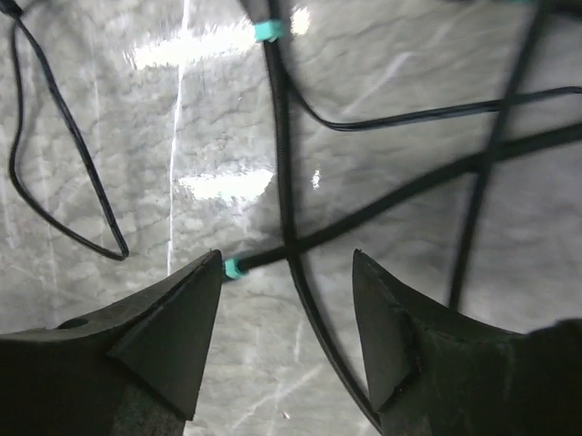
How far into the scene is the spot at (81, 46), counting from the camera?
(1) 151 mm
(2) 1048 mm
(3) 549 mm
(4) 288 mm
1

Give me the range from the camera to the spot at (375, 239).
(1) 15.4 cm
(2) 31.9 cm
1

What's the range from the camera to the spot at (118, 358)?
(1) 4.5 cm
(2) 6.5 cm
2

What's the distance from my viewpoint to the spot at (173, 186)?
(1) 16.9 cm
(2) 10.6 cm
1

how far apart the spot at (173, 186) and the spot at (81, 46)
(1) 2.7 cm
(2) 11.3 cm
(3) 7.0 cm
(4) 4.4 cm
3

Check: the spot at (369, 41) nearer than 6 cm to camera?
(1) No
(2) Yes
1

